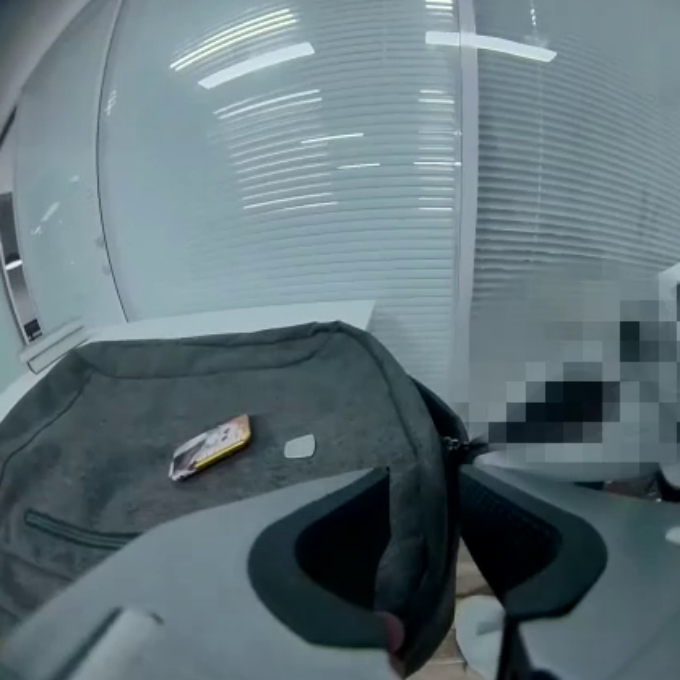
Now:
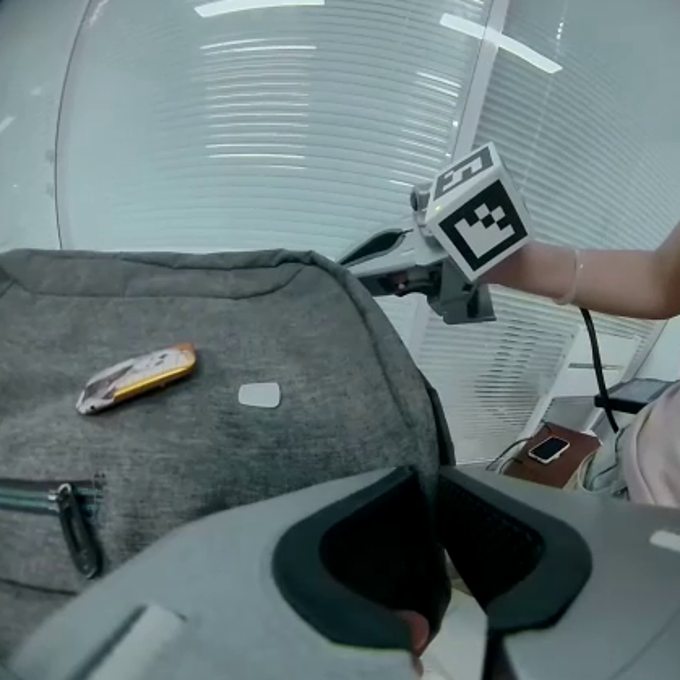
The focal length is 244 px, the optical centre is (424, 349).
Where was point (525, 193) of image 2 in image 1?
[544, 181]
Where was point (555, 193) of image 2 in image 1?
[577, 175]
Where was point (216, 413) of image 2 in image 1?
[269, 469]
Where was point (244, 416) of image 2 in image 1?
[289, 468]
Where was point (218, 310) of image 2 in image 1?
[265, 377]
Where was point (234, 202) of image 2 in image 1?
[271, 256]
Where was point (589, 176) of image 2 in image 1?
[609, 147]
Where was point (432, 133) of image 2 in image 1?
[435, 149]
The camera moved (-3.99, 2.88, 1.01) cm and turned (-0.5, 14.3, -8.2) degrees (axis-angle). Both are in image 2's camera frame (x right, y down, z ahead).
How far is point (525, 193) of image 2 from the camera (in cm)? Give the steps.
Match in image 1: (544, 181)
Lens distortion: too large to triangulate
Depth by eye ≈ 49.4 cm
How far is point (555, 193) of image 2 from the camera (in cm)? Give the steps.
Match in image 1: (577, 175)
Lens distortion: too large to triangulate
Depth by eye ≈ 50.2 cm
